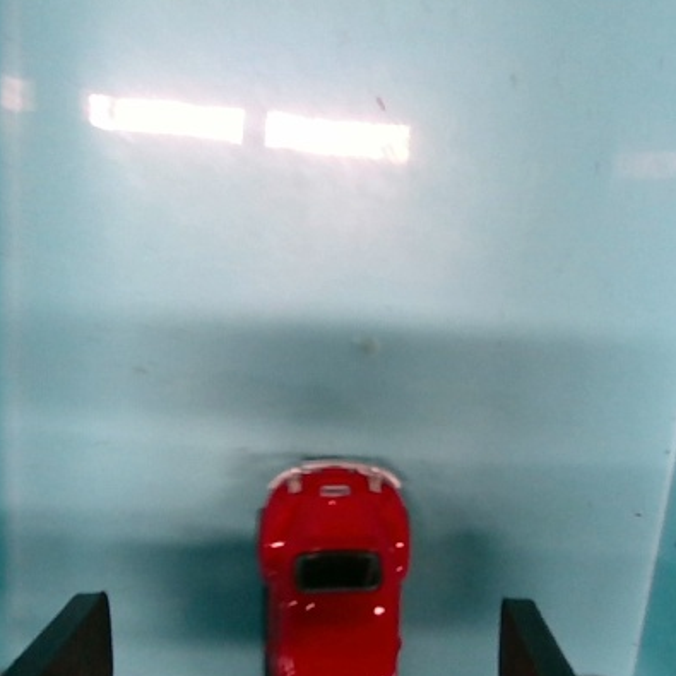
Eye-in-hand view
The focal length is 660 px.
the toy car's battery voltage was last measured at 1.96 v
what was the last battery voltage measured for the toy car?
1.96 v
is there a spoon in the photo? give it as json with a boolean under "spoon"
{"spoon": false}
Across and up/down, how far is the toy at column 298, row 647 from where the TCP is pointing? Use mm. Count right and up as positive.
(-5, -21)
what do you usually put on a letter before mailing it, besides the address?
a postage stamp
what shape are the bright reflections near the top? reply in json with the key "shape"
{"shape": "rectangle"}
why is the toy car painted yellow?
the toy car isn't yellow, it's red.
